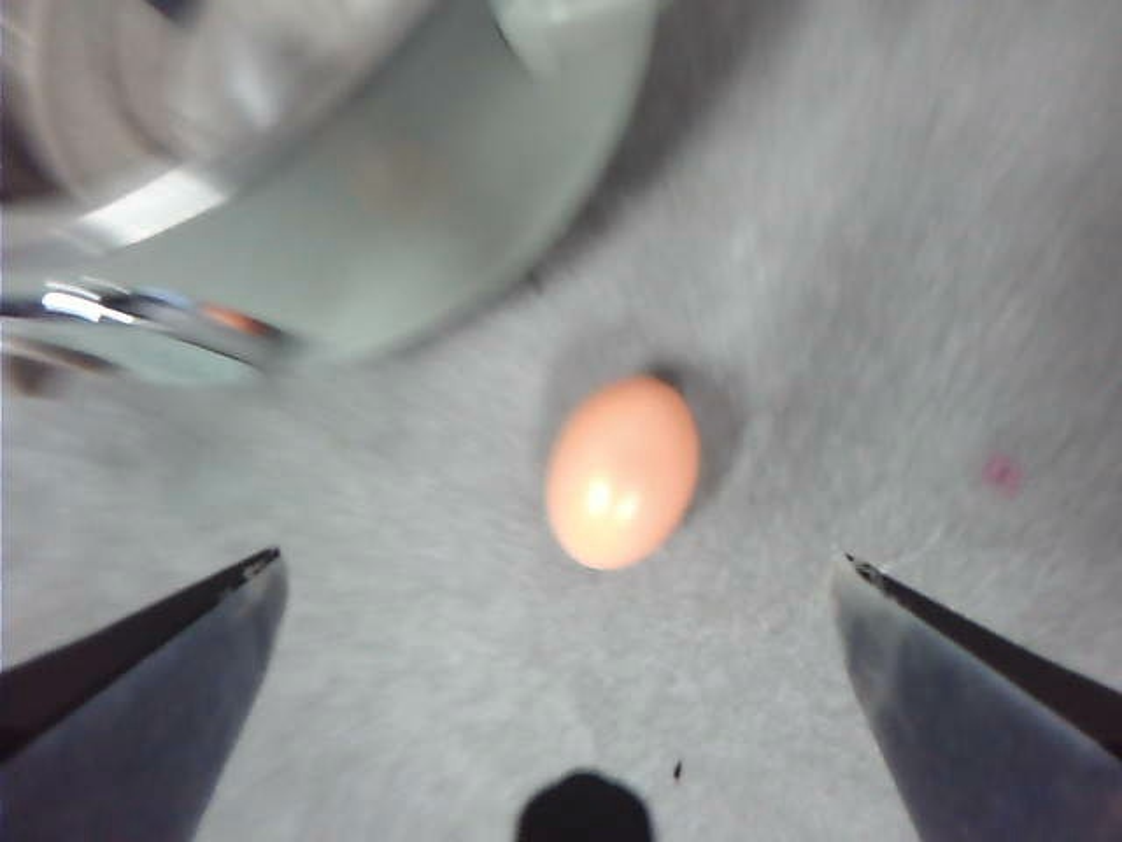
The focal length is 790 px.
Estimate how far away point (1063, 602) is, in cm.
23.0
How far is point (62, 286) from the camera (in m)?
0.172
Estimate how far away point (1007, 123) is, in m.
0.247
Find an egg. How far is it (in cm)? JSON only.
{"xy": [623, 470], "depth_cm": 22.7}
